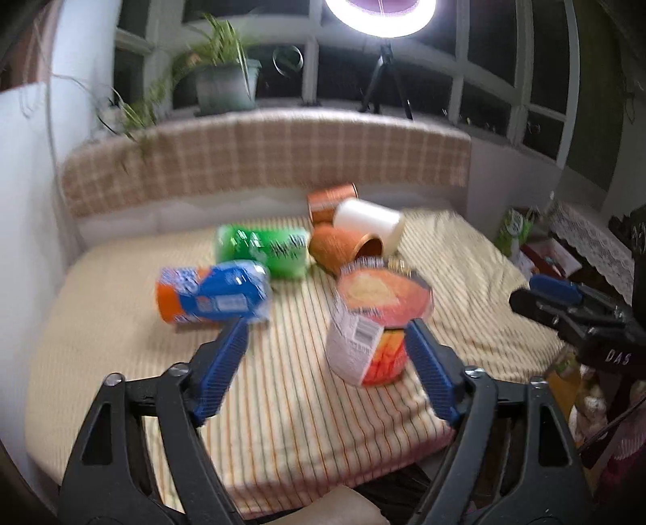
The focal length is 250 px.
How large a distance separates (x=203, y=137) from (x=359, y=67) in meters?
1.018

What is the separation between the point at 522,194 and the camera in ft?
2.160

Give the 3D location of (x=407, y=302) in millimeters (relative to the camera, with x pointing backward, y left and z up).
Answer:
(-178, -63, -35)

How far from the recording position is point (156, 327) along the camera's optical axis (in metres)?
0.244

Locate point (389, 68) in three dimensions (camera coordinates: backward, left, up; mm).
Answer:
(-433, -149, 423)

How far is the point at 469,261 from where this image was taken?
0.387 metres

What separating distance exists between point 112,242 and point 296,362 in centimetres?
46.0

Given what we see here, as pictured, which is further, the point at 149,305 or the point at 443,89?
the point at 443,89

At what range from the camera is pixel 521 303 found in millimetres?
124

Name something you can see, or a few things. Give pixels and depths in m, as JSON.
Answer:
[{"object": "red-orange printed cup", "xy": [372, 319], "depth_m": 0.163}, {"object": "copper cup", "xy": [343, 246], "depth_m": 0.302}, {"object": "blue-orange cup", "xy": [210, 295], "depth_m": 0.228}, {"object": "white cup", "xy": [370, 224], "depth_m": 0.353}, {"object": "green cup", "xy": [263, 250], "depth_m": 0.302}]

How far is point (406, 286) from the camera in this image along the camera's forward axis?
0.192 metres

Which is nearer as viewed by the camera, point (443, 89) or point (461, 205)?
point (461, 205)

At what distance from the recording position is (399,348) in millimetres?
176

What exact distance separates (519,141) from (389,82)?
4.152 ft

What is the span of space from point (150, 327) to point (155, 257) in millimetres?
155

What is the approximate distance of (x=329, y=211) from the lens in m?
0.425

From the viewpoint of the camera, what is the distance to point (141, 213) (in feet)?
1.289

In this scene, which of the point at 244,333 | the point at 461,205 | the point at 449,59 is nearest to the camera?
the point at 244,333
